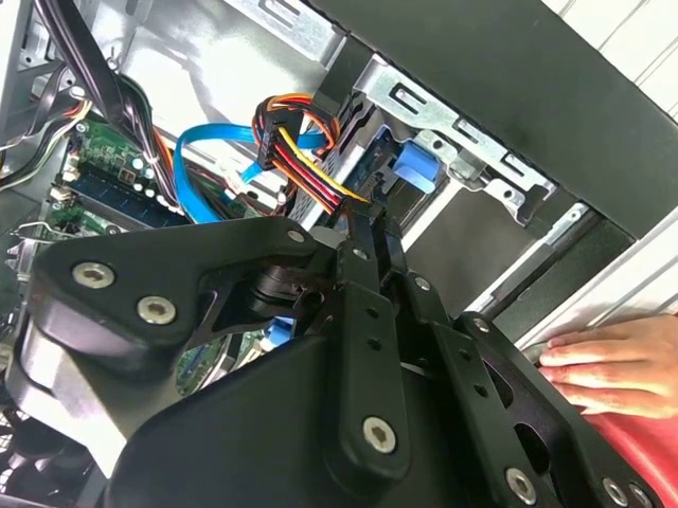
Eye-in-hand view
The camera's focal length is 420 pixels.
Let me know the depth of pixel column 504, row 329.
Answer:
18 centimetres.
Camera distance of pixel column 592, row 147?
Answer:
14 centimetres.
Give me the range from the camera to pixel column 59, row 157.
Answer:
31 centimetres.
